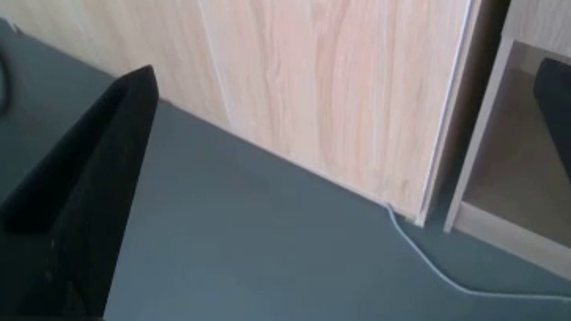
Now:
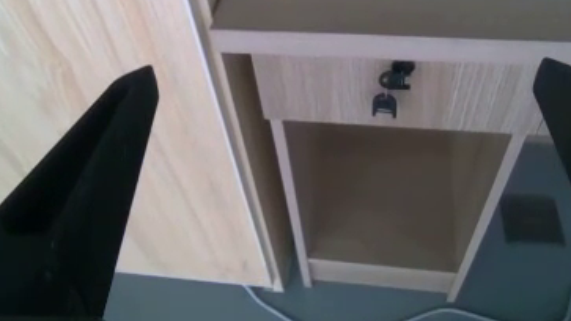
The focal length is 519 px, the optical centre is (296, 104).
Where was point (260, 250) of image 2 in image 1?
[427, 173]
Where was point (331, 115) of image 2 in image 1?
[568, 47]
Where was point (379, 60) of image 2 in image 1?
out of view
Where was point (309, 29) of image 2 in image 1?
out of view
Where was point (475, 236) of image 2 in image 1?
out of view
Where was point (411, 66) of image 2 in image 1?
out of view
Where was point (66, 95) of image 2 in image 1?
out of view
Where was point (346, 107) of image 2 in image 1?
out of view
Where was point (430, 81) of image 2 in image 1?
out of view
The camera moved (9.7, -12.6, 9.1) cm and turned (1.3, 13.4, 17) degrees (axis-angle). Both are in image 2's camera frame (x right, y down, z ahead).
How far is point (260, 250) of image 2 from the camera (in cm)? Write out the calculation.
In image 1: (427, 173)
Lens distortion: small
Corrected for the turn = (427, 173) rotated by (-1.3, -13.4, -17) degrees = (320, 160)
Disparity in y = 160 - 250 = -90 px
Pixels from centre = 160 - 104 = 56 px
Depth = (focal length * move down - pixels from centre * move ahead) / disparity = (519 * (-12.6) - 56 * 9.1) / (-90) = (-6539.4 - 509.6) / (-90) = -7049 / (-90) = 78.3 cm
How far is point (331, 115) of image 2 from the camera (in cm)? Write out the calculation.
In image 1: (568, 47)
Lens distortion: small
Corrected for the turn = (568, 47) rotated by (-1.3, -13.4, -17) degrees = (405, 9)
Disparity in y = 9 - 115 = -106 px
Pixels from centre = 9 - 104 = -95 px
Depth = (focal length * move down - pixels from centre * move ahead) / disparity = (519 * (-12.6) - (-95) * 9.1) / (-106) = (-6539.4 - (-864.5)) / (-106) = -5674.9 / (-106) = 53.5 cm
